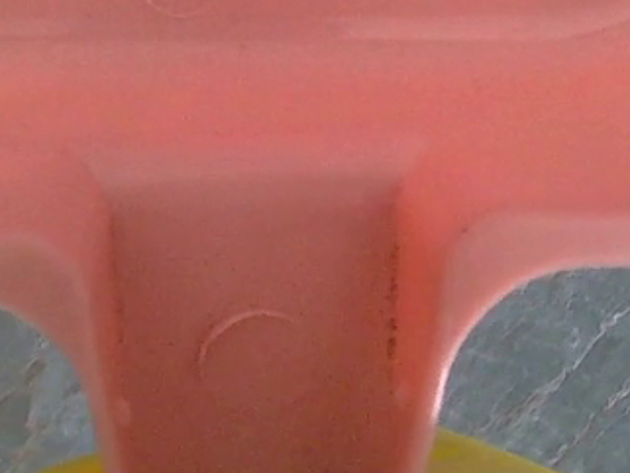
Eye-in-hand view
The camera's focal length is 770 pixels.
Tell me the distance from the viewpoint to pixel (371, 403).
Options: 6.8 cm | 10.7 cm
6.8 cm
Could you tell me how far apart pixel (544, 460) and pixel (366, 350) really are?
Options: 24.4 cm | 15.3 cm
24.4 cm
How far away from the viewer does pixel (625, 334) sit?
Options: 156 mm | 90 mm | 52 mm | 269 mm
269 mm
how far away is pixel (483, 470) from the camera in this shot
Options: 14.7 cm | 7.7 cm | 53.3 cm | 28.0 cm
7.7 cm
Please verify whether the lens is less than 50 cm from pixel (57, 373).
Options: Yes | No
Yes
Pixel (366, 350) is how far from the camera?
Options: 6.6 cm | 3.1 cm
6.6 cm
